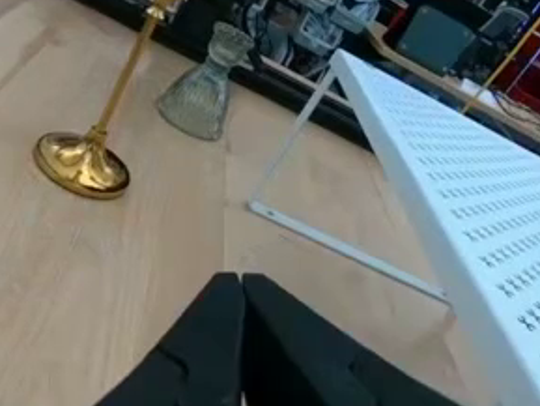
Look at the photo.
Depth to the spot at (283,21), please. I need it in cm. 234.8 centimeters
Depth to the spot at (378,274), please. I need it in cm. 52.0 centimeters
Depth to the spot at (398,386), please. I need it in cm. 6.8 centimeters
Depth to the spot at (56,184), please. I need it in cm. 37.3 centimeters
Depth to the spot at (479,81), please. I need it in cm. 267.4 centimeters
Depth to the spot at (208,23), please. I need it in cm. 70.8 centimeters
